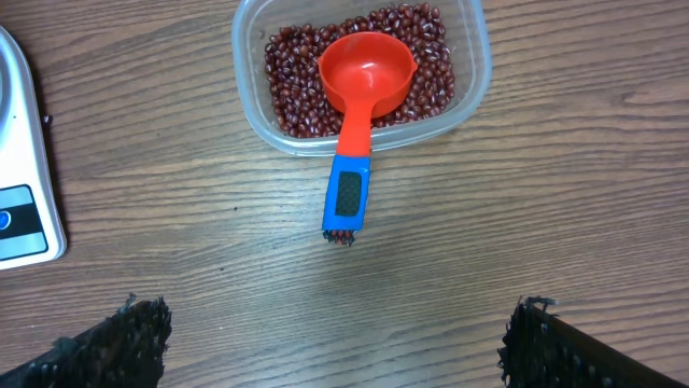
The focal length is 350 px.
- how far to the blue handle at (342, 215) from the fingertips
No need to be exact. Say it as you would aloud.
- One hundred one millimetres.
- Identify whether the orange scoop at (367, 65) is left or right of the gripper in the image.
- Right.
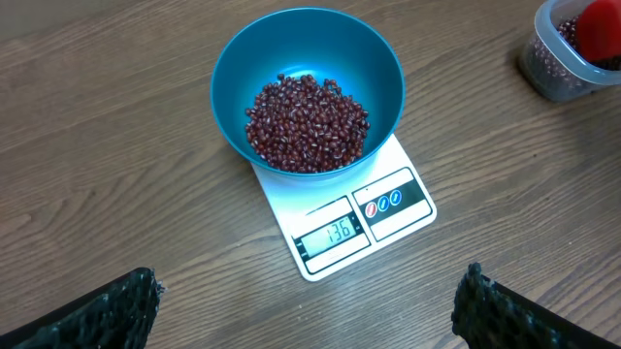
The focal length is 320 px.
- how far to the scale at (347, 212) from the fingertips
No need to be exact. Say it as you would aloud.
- Two hundred twenty-eight millimetres.
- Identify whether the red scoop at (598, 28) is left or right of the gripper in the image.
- Right.
